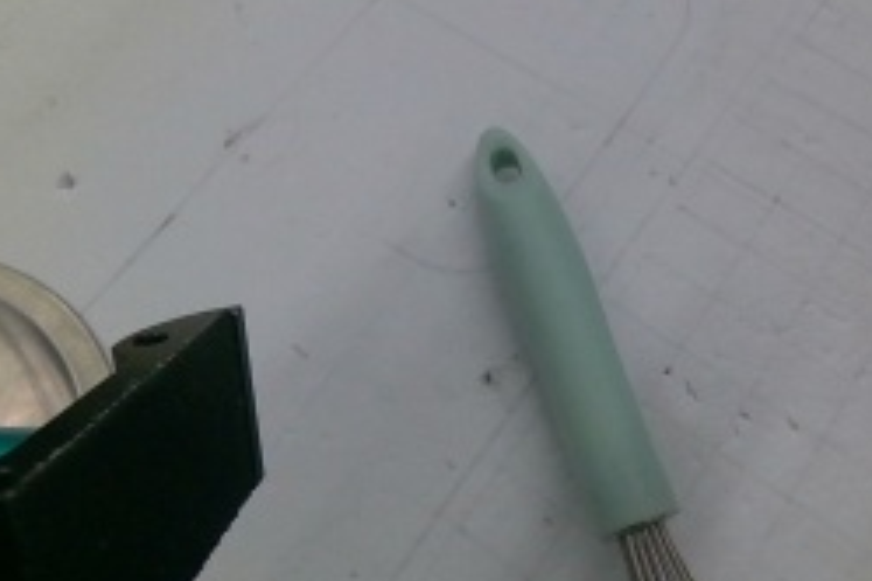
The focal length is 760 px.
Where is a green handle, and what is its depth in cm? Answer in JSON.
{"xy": [555, 309], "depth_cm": 20.8}
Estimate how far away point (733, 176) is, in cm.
24.5
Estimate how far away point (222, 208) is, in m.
0.243
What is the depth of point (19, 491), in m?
0.050
